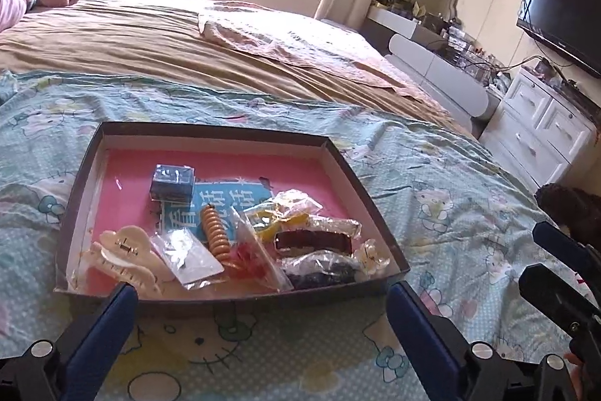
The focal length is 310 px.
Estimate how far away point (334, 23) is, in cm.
233.0
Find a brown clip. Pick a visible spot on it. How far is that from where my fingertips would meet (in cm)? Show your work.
Where the fingertips would meet: pixel (259, 282), depth ~ 13.1 cm
Brown clip: pixel (313, 243), depth ~ 26.2 cm
Forward = object depth - fingertip depth = 26.2 - 13.1 = 13.1 cm
Right of the fingertips ~ 4.6 cm
Down from the fingertips ~ 0.0 cm
Distance = sqrt(forward**2 + right**2 + down**2) = sqrt(13.1**2 + 4.6**2 + 0.0**2) = 13.9 cm
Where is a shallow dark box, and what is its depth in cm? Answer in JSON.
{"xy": [211, 132], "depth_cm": 37.1}
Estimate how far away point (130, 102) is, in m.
0.444
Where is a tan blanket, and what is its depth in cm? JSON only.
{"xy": [211, 50], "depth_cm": 71.6}
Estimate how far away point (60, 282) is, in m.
0.178
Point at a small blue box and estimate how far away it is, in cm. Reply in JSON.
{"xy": [172, 182], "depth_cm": 29.0}
